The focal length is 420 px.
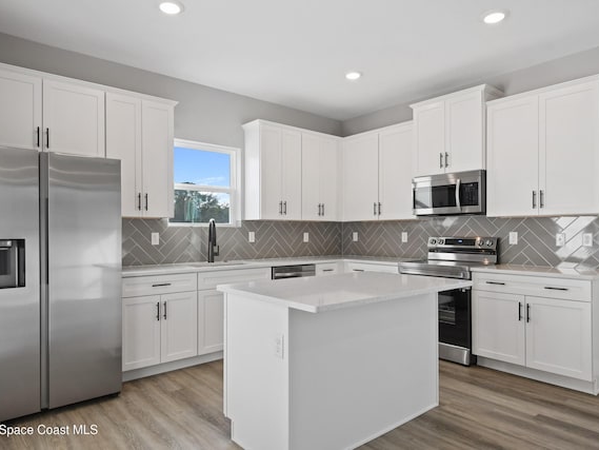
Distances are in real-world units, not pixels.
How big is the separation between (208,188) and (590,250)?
3636 mm

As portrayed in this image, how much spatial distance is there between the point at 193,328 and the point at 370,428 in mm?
1897

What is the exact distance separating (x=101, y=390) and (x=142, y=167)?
183 centimetres

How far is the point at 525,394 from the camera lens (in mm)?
3147

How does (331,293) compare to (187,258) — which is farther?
(187,258)

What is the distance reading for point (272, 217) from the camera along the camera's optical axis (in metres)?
4.65

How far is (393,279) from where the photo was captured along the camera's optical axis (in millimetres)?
2794

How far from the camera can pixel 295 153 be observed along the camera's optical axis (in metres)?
4.87

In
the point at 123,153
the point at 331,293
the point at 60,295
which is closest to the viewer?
the point at 331,293

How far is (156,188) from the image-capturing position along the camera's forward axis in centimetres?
374

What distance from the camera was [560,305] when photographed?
128 inches

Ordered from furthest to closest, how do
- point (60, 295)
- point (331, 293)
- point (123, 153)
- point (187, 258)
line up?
point (187, 258)
point (123, 153)
point (60, 295)
point (331, 293)

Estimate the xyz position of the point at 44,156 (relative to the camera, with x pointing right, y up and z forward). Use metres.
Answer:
(-1.72, 0.46, 2.78)

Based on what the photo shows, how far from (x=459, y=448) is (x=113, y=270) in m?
2.54

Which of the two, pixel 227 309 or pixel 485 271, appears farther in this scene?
pixel 485 271

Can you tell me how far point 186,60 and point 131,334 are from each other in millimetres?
2423

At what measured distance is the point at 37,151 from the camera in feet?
9.07

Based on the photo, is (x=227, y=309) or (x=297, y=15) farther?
(x=297, y=15)

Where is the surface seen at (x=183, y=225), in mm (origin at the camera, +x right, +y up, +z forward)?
(-1187, 0, 4249)

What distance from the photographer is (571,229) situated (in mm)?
3686

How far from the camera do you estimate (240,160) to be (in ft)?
15.5

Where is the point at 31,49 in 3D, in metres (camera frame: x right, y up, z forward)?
(-2.17, 1.42, 3.33)

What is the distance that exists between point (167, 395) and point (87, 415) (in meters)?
0.55
